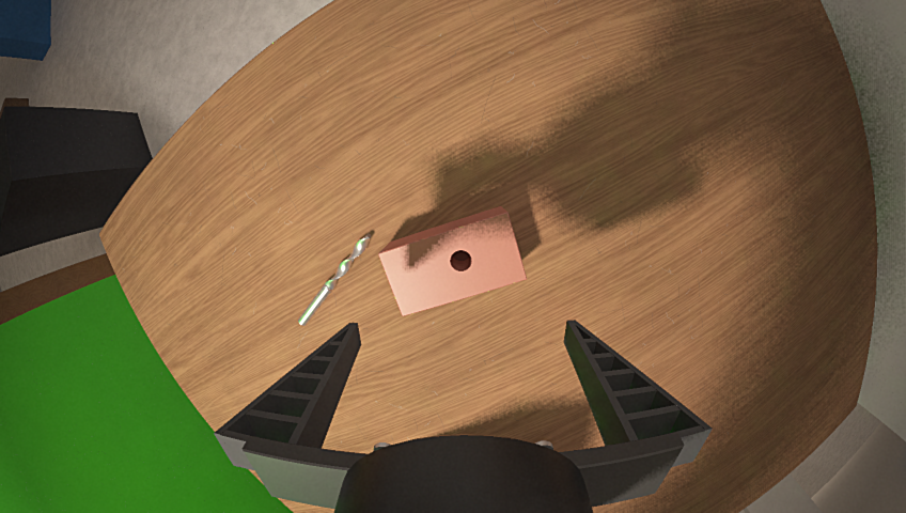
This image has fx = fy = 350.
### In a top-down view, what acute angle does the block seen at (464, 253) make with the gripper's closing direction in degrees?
17 degrees

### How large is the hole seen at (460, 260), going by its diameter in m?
0.012 m

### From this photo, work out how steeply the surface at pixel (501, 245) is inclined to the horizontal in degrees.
0 degrees

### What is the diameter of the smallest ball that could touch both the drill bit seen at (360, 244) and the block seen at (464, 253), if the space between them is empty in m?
0.012 m

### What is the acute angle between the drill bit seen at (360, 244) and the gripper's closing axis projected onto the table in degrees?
47 degrees

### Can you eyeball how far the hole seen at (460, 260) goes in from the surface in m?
0.024 m

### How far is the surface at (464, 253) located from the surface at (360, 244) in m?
0.067 m

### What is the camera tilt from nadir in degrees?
14 degrees

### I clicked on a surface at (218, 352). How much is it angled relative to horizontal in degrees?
0 degrees

